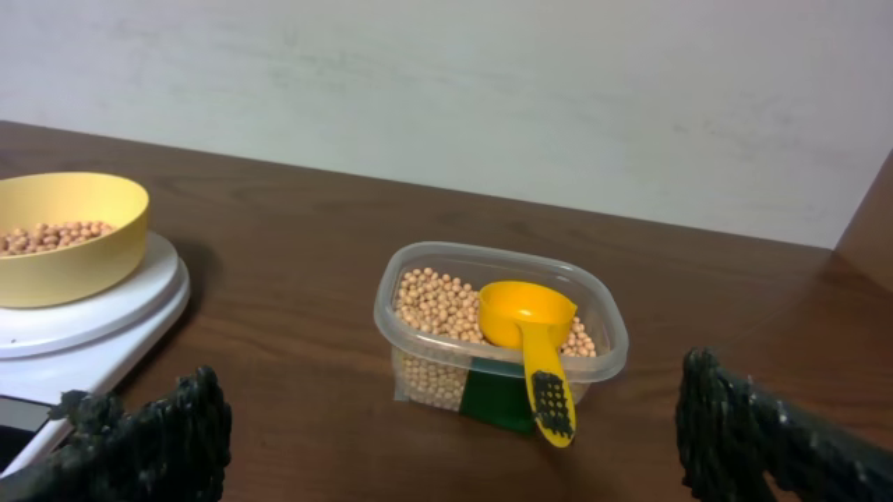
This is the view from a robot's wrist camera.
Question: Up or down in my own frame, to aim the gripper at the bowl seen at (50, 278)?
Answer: down

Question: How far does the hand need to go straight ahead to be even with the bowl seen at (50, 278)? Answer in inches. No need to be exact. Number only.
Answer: 6

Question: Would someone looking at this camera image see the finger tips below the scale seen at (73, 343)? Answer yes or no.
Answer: Yes

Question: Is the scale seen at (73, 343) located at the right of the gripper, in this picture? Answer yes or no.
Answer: No

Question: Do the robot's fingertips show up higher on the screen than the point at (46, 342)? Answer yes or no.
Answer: No

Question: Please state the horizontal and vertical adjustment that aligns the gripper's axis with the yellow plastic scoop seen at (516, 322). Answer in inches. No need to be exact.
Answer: right 2 / down 3

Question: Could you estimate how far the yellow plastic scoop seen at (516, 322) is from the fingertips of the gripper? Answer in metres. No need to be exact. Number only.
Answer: 0.19

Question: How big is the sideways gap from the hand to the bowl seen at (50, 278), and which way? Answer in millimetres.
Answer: left 226

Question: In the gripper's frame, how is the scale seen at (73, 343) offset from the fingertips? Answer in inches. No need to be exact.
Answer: left 9 / down 4 / forward 6

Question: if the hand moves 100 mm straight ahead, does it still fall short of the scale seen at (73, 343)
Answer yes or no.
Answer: Yes

